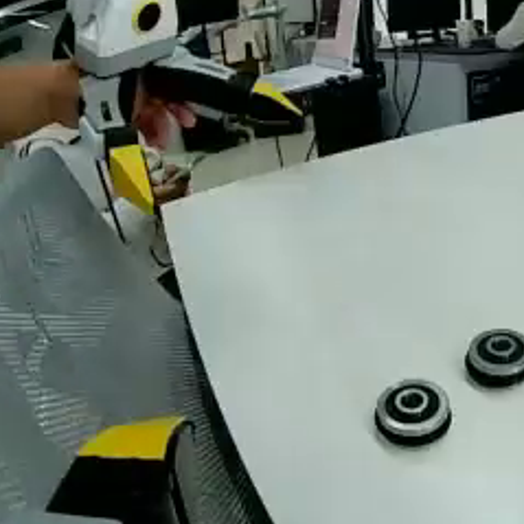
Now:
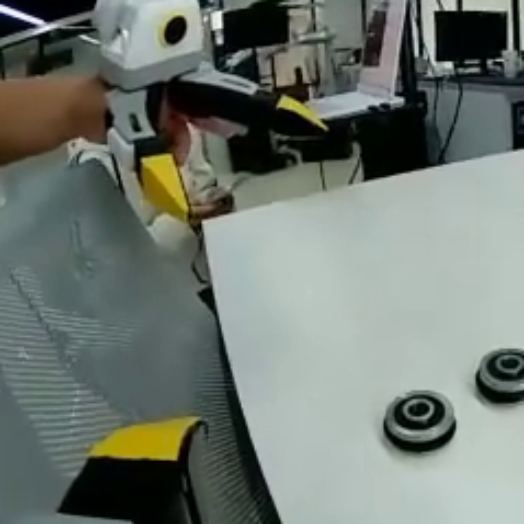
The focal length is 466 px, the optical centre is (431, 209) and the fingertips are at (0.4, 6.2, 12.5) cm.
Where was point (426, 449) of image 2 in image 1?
[421, 442]
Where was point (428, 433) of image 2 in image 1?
[423, 425]
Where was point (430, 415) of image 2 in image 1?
[424, 406]
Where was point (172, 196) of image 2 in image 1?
[136, 186]
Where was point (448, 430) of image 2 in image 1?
[443, 422]
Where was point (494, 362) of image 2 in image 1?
[484, 344]
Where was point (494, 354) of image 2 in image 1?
[484, 335]
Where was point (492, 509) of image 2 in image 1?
[498, 505]
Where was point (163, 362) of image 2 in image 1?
[134, 358]
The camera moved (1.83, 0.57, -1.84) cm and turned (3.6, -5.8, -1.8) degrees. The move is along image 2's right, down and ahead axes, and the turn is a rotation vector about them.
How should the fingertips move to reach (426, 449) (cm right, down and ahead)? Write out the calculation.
In image 1: (421, 442)
Lens distortion: large, but it has little effect on this depth
With the camera's turn undone = (421, 442) rotated by (-3.6, 5.8, 1.8) degrees = (461, 481)
Disparity in x = 461 - 426 = 35 px
Pixels from centre = 461 - 431 = 30 px
Depth = (focal length · move right - pixels from centre · move ahead) / disparity = (466 · 1.83 - 30 · (-1.84)) / 35 = (852.78 - (-55.2)) / 35 = 907.98 / 35 = 25.9 cm
Right of the camera ≈ -0.3 cm
Down from the camera ≈ 14.7 cm
From the fingertips = (right, down, depth) - fingertips = (-0.3, 14.7, 25.9) - (0.4, 6.2, 12.5) = (-0.7, 8.5, 13.4) cm
Would closing now pinch that exact spot? no
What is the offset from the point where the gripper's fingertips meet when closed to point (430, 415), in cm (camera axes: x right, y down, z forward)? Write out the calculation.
In image 1: (424, 406)
Lens distortion: large, but it has little effect on this depth
With the camera's turn undone = (424, 406) rotated by (-3.6, 5.8, 1.8) degrees = (465, 443)
Disparity in x = 465 - 430 = 35 px
Pixels from centre = 465 - 431 = 34 px
Depth = (focal length · move right - pixels from centre · move ahead) / disparity = (466 · 1.83 - 34 · (-1.84)) / 35 = (852.78 - (-62.56)) / 35 = 915.34 / 35 = 26.2 cm
Right of the camera ≈ -0.1 cm
Down from the camera ≈ 12.4 cm
From the fingertips = (right, down, depth) - fingertips = (-0.1, 12.4, 26.2) - (0.4, 6.2, 12.5) = (-0.5, 6.2, 13.7) cm
Would closing now pinch that exact spot? no
